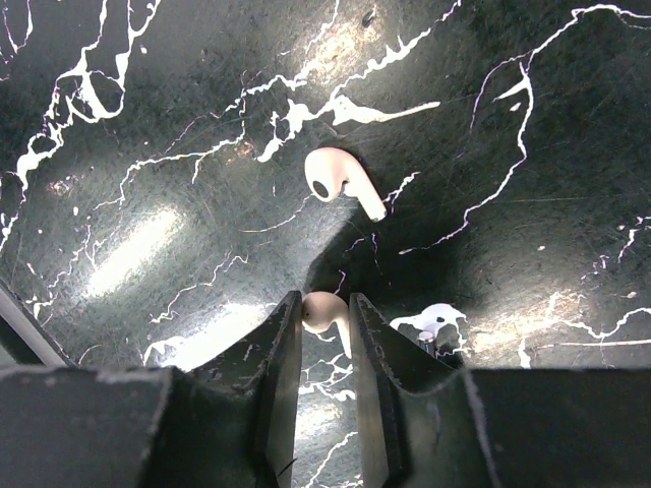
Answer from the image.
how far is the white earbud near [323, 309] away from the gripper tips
0.4 cm.

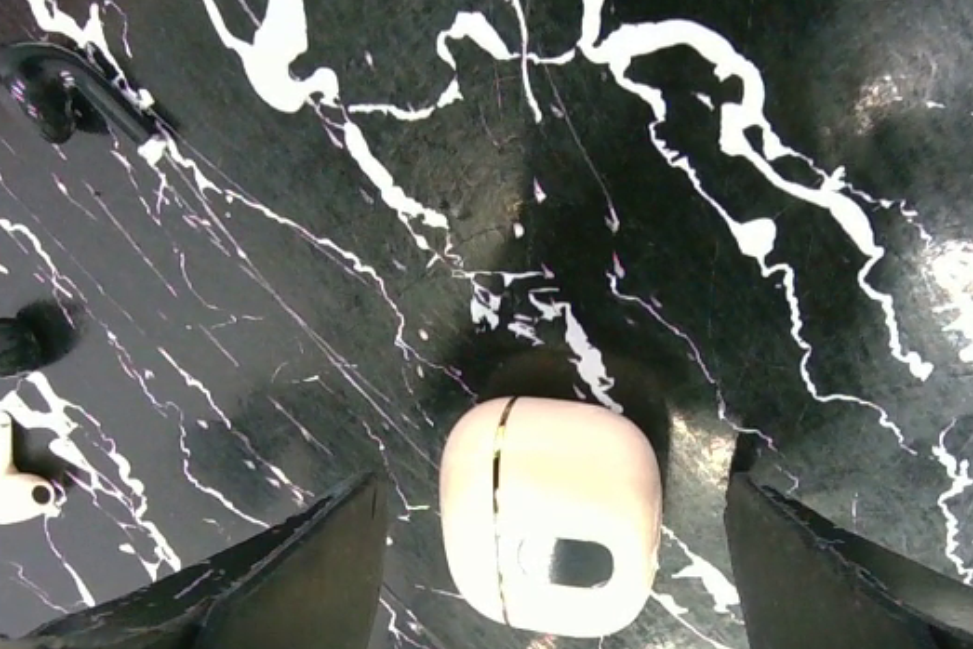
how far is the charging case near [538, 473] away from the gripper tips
1.4 cm.

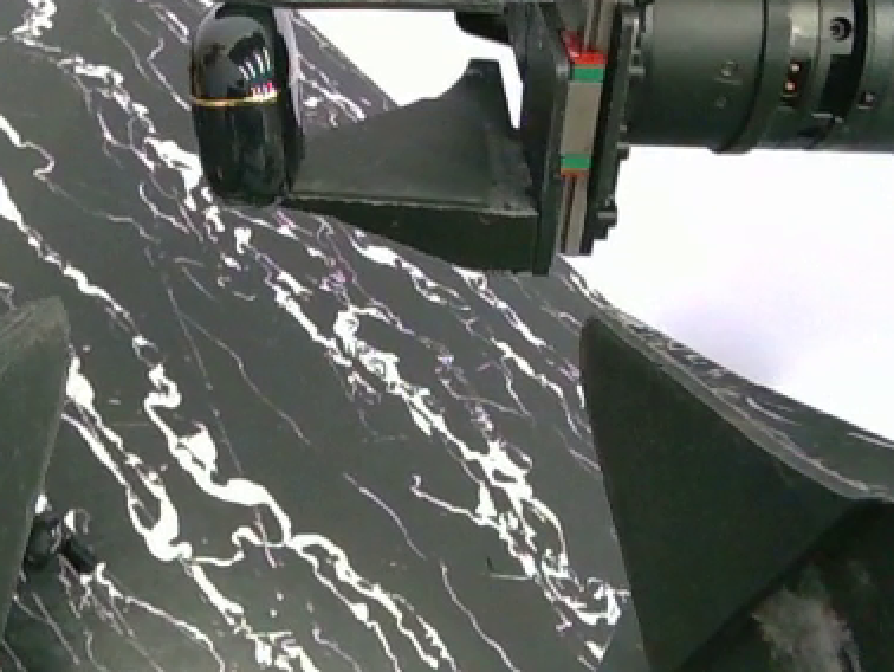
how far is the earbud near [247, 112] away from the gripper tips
6.2 cm.

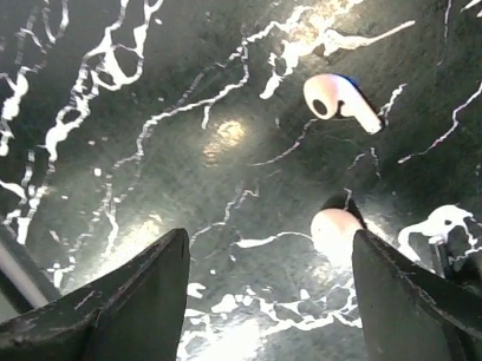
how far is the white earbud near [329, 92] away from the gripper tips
5.8 cm.

